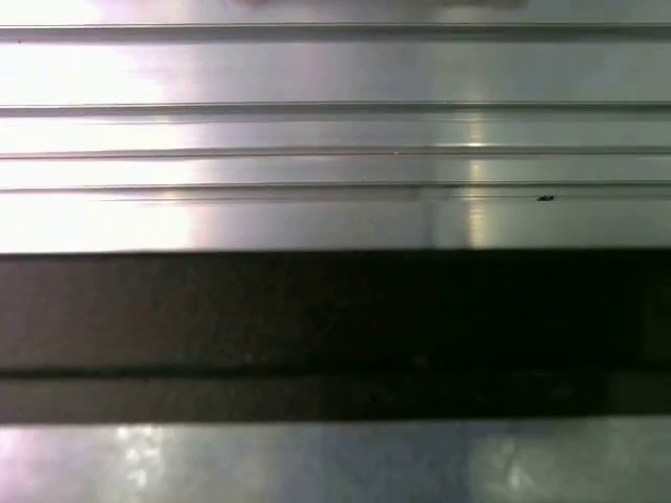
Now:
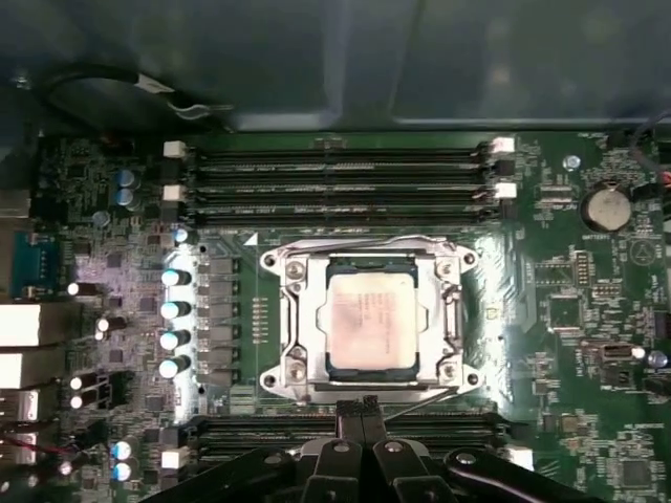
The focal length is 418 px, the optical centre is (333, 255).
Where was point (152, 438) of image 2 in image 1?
out of view
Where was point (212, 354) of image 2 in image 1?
out of view
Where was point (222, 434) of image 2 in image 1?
out of view
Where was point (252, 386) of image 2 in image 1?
out of view
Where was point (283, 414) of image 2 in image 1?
out of view
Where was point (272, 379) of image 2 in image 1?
out of view
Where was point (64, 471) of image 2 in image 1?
out of view
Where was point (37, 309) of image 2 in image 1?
out of view
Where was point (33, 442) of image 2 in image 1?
out of view
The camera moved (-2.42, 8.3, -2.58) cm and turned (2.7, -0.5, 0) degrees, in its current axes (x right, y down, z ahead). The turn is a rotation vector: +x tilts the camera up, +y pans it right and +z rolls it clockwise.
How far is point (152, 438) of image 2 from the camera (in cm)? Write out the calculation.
Match in image 1: out of view, so can't triangulate
Depth ≈ 19.0 cm
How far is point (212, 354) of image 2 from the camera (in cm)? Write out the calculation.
Match in image 1: out of view, so can't triangulate
Depth ≈ 18.8 cm
